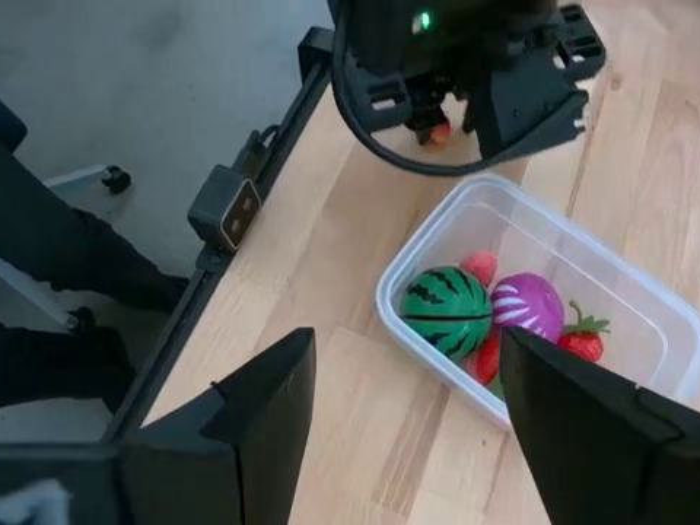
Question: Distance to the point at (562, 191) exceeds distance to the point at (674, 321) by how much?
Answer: ~112 mm

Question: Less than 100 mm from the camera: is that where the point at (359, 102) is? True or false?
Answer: false

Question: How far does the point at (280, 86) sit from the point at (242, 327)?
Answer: ~1157 mm

